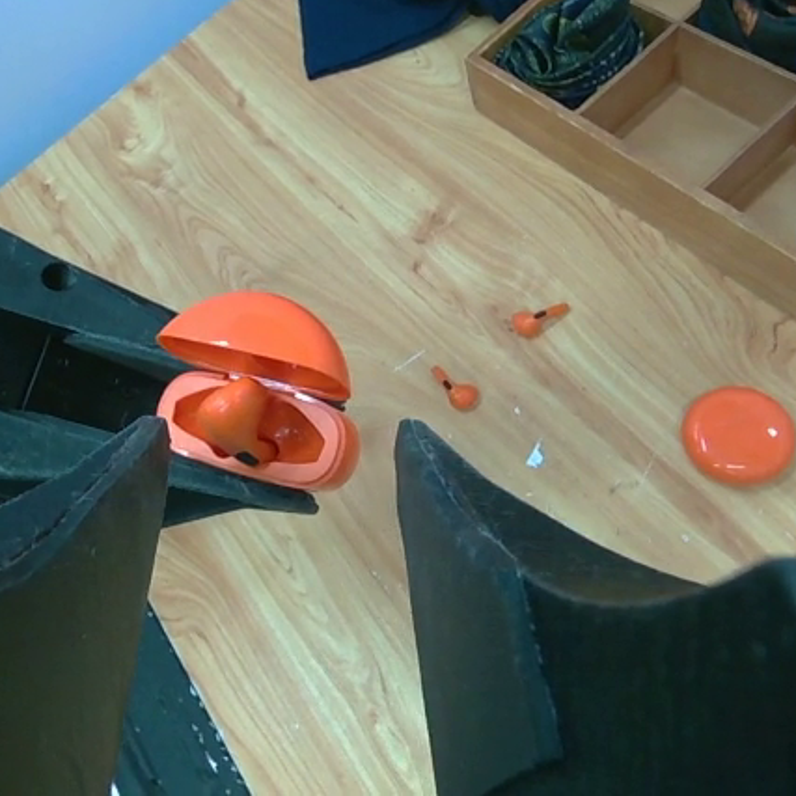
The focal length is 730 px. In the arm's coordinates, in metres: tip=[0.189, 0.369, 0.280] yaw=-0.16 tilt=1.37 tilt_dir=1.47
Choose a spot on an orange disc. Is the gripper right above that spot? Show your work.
Orange disc: at (737, 431)
Spot straight below the gripper: (304, 463)
Error right in the picture ≈ 0.144 m
Error up in the picture ≈ 0.073 m
Picture right, in the arm's axes = (cos(yaw), sin(yaw)) = (cos(-0.16), sin(-0.16)) = (0.987, -0.159)
Picture up, in the arm's axes = (-sin(yaw), cos(yaw)) = (0.159, 0.987)
Move = error right * picture right + error up * picture up = 0.144 * (0.987, -0.159) + 0.073 * (0.159, 0.987) = (0.154, 0.049) m
New position = tip + move = (0.189, 0.369) + (0.154, 0.049) = (0.343, 0.418) m
Distance to move = sqrt(0.154^2 + 0.049^2) = 0.162 m
Lined up (within 0.02 m)? 0.162 >= 0.02, so no
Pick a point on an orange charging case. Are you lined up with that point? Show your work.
Orange charging case: at (265, 338)
Spot straight below the gripper: (304, 463)
Error right in the picture ≈ -0.001 m
Error up in the picture ≈ 0.021 m
Picture right, in the arm's axes = (cos(yaw), sin(yaw)) = (cos(-0.16), sin(-0.16)) = (0.987, -0.159)
Picture up, in the arm's axes = (-sin(yaw), cos(yaw)) = (0.159, 0.987)
Move = error right * picture right + error up * picture up = -0.001 * (0.987, -0.159) + 0.021 * (0.159, 0.987) = (0.002, 0.021) m
New position = tip + move = (0.189, 0.369) + (0.002, 0.021) = (0.191, 0.390) m
Distance to move = sqrt(0.002^2 + 0.021^2) = 0.021 m
Lined up (within 0.02 m)? 0.021 >= 0.02, so no
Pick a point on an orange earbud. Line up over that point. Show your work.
Orange earbud: at (463, 394)
Spot straight below the gripper: (304, 463)
Error right in the picture ≈ 0.015 m
Error up in the picture ≈ 0.116 m
Picture right, in the arm's axes = (cos(yaw), sin(yaw)) = (cos(-0.16), sin(-0.16)) = (0.987, -0.159)
Picture up, in the arm's axes = (-sin(yaw), cos(yaw)) = (0.159, 0.987)
Move = error right * picture right + error up * picture up = 0.015 * (0.987, -0.159) + 0.116 * (0.159, 0.987) = (0.033, 0.112) m
New position = tip + move = (0.189, 0.369) + (0.033, 0.112) = (0.222, 0.481) m
Distance to move = sqrt(0.033^2 + 0.112^2) = 0.117 m
Lined up before the move (within 0.02 m)? 0.117 >= 0.02, so no
